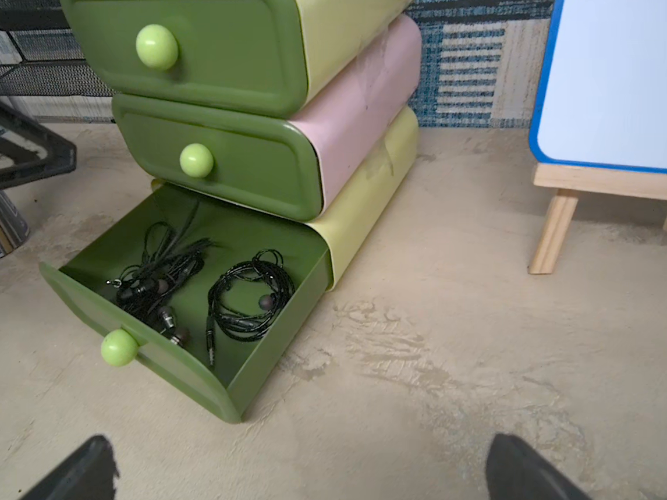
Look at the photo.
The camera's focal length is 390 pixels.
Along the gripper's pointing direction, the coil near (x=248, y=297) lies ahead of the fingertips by 22 cm.
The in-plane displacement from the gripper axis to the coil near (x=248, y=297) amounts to 5 cm to the left and 11 cm down.
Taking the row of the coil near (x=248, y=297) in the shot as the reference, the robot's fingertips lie below it.
